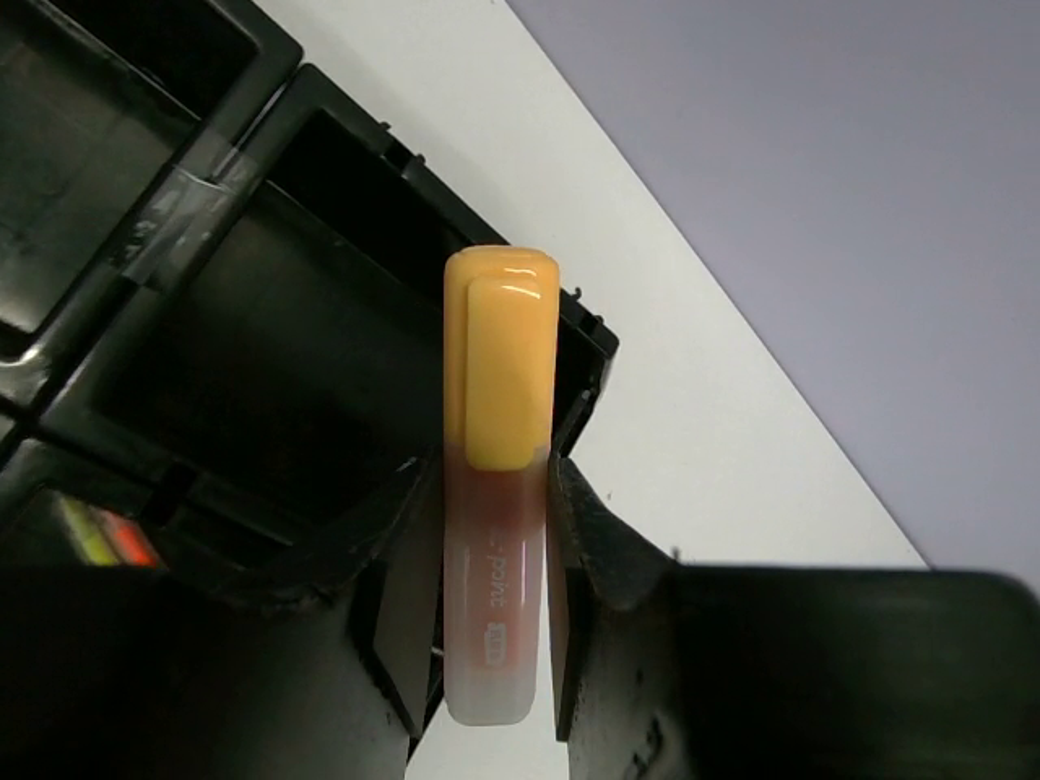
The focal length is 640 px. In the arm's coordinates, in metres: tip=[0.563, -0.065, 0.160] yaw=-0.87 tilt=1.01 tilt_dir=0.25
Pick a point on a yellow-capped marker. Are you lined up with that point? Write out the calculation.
Yellow-capped marker: at (493, 537)
Spot straight below the gripper: (494, 467)
Gap right in the picture ≈ -0.003 m
Gap up in the picture ≈ -0.014 m
Picture right, in the arm's axes = (cos(yaw), sin(yaw)) = (cos(-0.87), sin(-0.87)) = (0.645, -0.764)
Picture up, in the arm's axes = (-sin(yaw), cos(yaw)) = (0.764, 0.645)
Move = gap right · picture right + gap up · picture up = -0.003 · (0.645, -0.764) + (-0.014) · (0.764, 0.645) = (-0.013, -0.007) m
Target = tip + move = (0.563, -0.065) + (-0.013, -0.007) = (0.550, -0.072) m
Distance to move = √((-0.013)² + (-0.007)²) = 0.015 m
Lined up (within 0.02 m)? 0.015 < 0.02, so yes
